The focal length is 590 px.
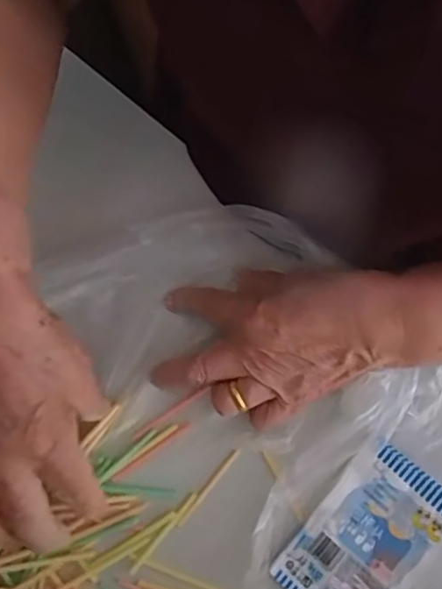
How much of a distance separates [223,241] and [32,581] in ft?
0.817

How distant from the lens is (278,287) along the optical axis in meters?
0.362

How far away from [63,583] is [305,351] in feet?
0.695

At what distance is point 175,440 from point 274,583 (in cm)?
10.8

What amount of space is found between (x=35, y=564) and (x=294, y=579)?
0.530 ft

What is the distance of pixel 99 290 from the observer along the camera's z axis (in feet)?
1.379

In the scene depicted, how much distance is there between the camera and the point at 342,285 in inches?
13.38

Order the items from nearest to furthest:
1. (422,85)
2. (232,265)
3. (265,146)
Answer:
(422,85) < (265,146) < (232,265)

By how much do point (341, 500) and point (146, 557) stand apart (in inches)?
5.07

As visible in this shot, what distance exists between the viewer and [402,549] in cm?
35.8

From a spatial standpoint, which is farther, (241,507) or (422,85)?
(241,507)

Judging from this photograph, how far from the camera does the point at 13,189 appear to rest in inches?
13.08

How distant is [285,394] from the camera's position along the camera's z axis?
1.197 feet

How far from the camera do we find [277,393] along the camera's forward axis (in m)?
0.366

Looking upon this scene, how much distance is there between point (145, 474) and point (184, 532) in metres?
0.045

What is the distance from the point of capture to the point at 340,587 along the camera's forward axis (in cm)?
35.6

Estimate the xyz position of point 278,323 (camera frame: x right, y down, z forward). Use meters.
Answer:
(0.034, 0.018, 0.348)

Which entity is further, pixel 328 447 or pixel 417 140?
pixel 328 447

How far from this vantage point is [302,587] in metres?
0.360

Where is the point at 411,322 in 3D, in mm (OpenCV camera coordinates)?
(108, 16, 326)

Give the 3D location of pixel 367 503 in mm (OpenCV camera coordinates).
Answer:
(93, 132, 367)

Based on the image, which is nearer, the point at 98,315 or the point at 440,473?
the point at 440,473

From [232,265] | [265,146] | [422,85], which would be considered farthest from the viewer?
[232,265]
